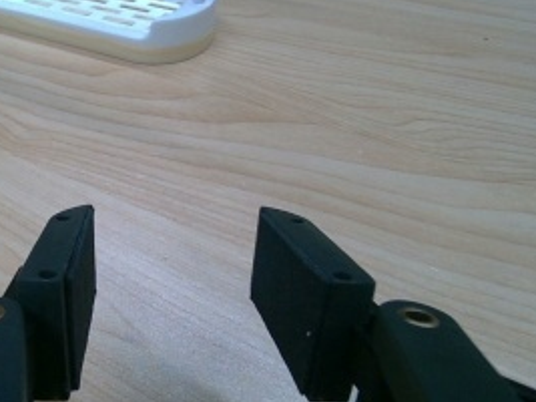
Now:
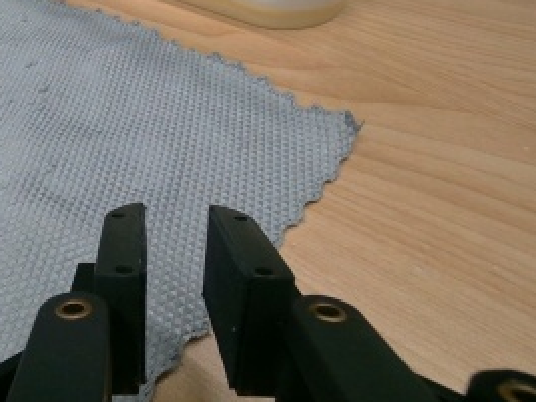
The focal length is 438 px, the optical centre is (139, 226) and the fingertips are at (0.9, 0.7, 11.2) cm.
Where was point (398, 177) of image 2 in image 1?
[256, 187]
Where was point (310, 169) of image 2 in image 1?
[179, 186]
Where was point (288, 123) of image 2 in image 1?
[162, 147]
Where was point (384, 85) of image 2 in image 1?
[246, 107]
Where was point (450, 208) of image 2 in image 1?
[299, 208]
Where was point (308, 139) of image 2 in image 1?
[178, 160]
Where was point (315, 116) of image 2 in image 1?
[186, 139]
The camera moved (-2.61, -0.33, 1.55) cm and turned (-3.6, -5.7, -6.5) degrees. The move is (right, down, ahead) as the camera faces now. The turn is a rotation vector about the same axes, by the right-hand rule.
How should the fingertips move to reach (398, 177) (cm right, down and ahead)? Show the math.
Same point in image 1: (256, 187)
Lens distortion: small
Corrected for the turn = (256, 187) rotated by (3.6, 5.7, 6.5) degrees = (310, 174)
Disparity in x = 310 - 398 = -88 px
Pixels from centre = 310 - 139 = 171 px
Depth = (focal length * move right - pixels from centre * move ahead) / disparity = (438 * (-2.61) - 171 * 1.55) / (-88) = (-1143.18 - 265.05) / (-88) = -1408.23 / (-88) = 16.0 cm
Right of the camera = (x - centre x) * depth / focal length = (398 - 139) * 16.0 / 438 = 9.5 cm
Down from the camera = (y - centre y) * depth / focal length = (177 - 226) * 16.0 / 438 = -1.8 cm
Offset = (right, down, depth) - fingertips = (9.5, -1.8, 16.0) - (0.9, 0.7, 11.2) = (8.6, -2.5, 4.8) cm
Between the fingers? no
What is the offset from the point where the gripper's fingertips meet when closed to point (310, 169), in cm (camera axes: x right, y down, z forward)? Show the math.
Same point in image 1: (179, 186)
Lens distortion: small
Corrected for the turn = (179, 186) rotated by (3.6, 5.7, 6.5) degrees = (230, 165)
Disparity in x = 230 - 310 = -80 px
Pixels from centre = 230 - 139 = 91 px
Depth = (focal length * move right - pixels from centre * move ahead) / disparity = (438 * (-2.61) - 91 * 1.55) / (-80) = (-1143.18 - 141.05) / (-80) = -1284.23 / (-80) = 16.1 cm
Right of the camera = (x - centre x) * depth / focal length = (310 - 139) * 16.1 / 438 = 6.3 cm
Down from the camera = (y - centre y) * depth / focal length = (169 - 226) * 16.1 / 438 = -2.1 cm
Offset = (right, down, depth) - fingertips = (6.3, -2.1, 16.1) - (0.9, 0.7, 11.2) = (5.4, -2.8, 4.9) cm
Between the fingers? no
